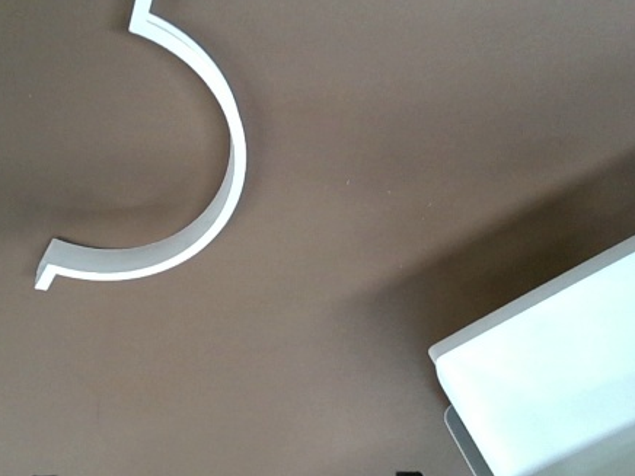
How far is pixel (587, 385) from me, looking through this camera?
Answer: 44.2 centimetres
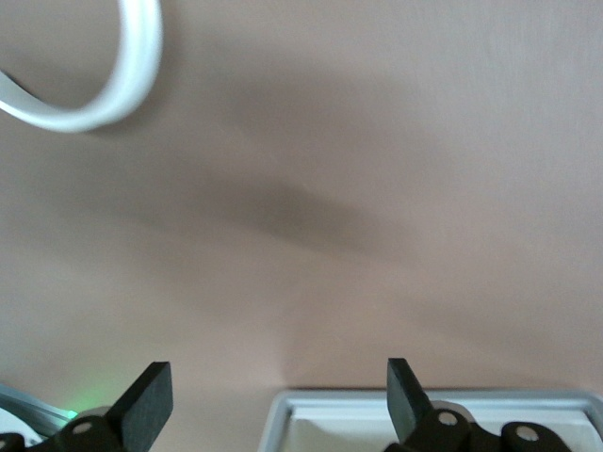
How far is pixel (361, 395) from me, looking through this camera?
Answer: 34.2 centimetres
